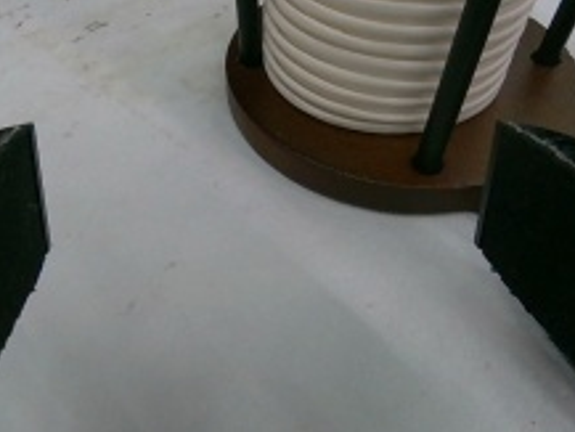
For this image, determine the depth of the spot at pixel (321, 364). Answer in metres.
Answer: 0.131 m
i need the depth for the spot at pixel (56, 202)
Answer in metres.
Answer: 0.155 m
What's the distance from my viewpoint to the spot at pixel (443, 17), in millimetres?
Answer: 134 mm
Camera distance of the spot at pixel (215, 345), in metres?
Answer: 0.131 m
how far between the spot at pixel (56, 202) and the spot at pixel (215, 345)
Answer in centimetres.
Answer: 6.3 cm
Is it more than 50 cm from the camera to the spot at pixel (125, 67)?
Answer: No
